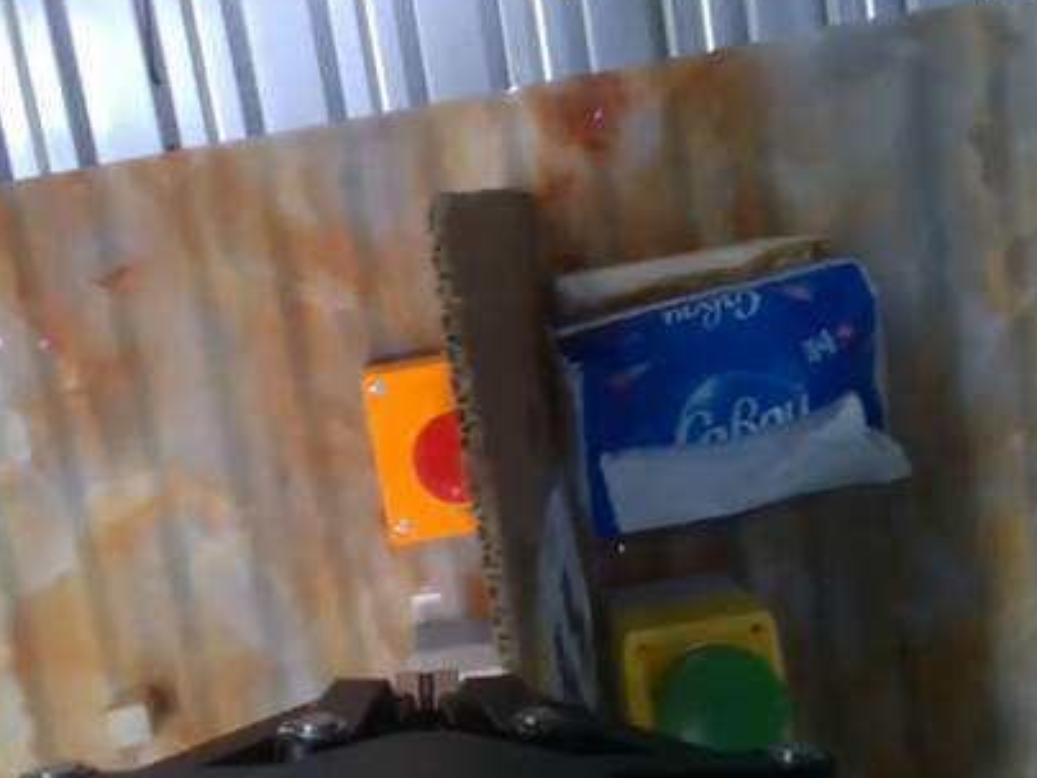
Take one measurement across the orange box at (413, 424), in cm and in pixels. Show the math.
Actual size ≈ 8.0 cm
Edges: (403, 362), (432, 539)
Size in the image = √((432 - 403)² + (539 - 362)²) = 179 px
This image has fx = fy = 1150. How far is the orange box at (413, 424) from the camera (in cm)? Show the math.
Distance = focal length · actual size / size in the image = 1150 · 8.0 / 179 = 51.4 cm
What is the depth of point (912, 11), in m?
0.567
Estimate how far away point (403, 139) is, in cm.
55.6
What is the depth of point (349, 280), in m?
0.563
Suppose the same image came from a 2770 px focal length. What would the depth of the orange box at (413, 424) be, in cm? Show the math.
Distance = focal length · actual size / size in the image = 2770 · 8.0 / 179 = 123.8 cm
